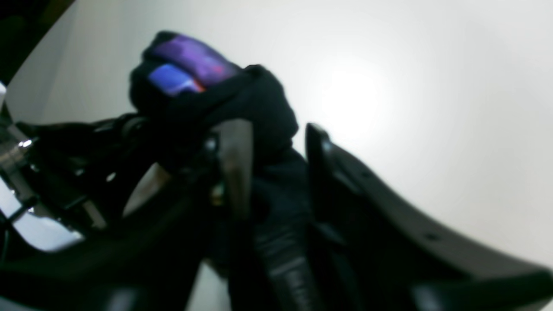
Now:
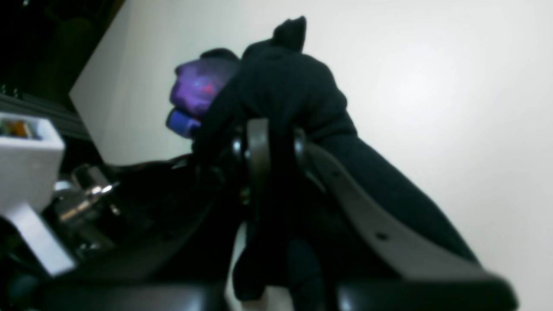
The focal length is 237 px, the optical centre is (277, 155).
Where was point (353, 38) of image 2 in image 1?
[287, 67]
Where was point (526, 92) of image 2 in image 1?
[394, 114]
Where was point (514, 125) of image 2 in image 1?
[387, 135]
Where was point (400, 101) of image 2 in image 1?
[320, 116]
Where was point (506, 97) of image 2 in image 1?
[383, 117]
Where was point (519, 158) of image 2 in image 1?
[390, 156]
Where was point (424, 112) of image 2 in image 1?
[335, 124]
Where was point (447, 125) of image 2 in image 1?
[349, 134]
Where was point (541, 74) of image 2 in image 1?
[402, 103]
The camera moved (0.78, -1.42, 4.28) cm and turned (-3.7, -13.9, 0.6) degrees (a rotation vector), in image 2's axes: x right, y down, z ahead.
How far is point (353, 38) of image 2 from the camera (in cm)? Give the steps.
Match in image 1: (287, 67)
Lens distortion: small
Corrected for the turn = (287, 67) rotated by (3.7, 13.9, -0.6) degrees = (346, 45)
Parallax in x = 346 - 353 = -7 px, too small to triangulate
Depth by eye ≈ 18.8 cm
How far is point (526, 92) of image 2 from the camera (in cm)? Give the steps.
Match in image 1: (394, 114)
Lens distortion: too large to triangulate
Depth by eye ≈ 13.4 cm
